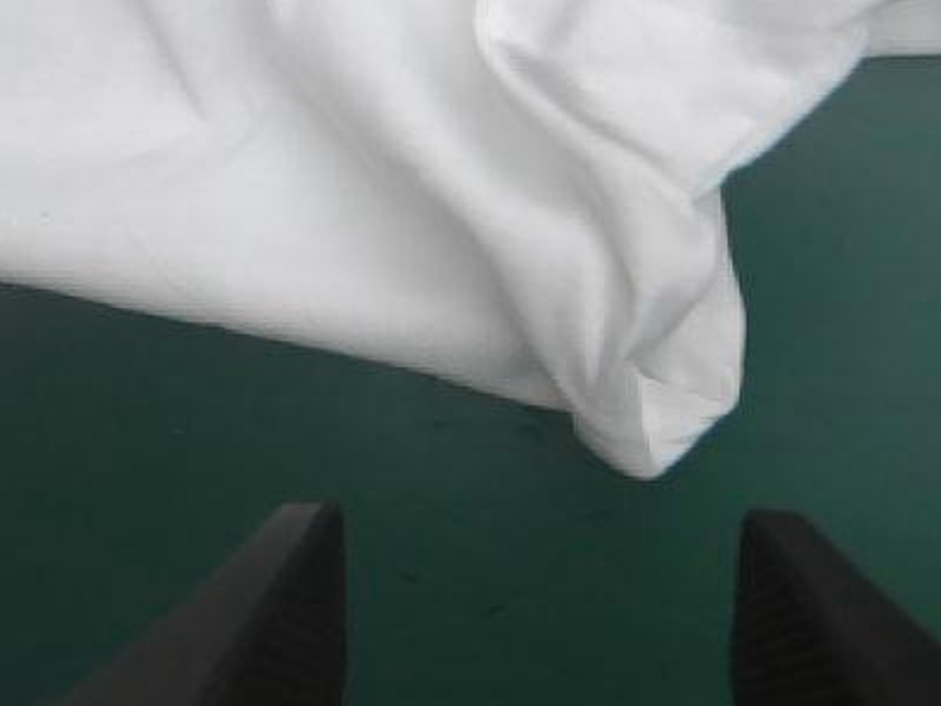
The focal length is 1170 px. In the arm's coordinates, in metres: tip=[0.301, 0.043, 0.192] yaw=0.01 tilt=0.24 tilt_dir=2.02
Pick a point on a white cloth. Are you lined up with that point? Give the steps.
White cloth: at (378, 65)
Spot straight below the gripper: (589, 363)
Offset right in the image ≈ -0.043 m
Offset up in the image ≈ 0.057 m
Image right, in the arm's axes = (cos(yaw), sin(yaw)) = (cos(0.01), sin(0.01)) = (1.000, 0.010)
Image up, in the arm's axes = (-sin(yaw), cos(yaw)) = (-0.010, 1.000)
Move = offset right × image right + offset up × image up = -0.043 × (1.000, 0.010) + 0.057 × (-0.010, 1.000) = (-0.044, 0.057) m
New position = tip + move = (0.301, 0.043) + (-0.044, 0.057) = (0.257, 0.100) m
Length of the move = √((-0.044)² + 0.057²) = 0.072 m
Lined up (within 0.02 m)? 0.072 ≥ 0.02, so no
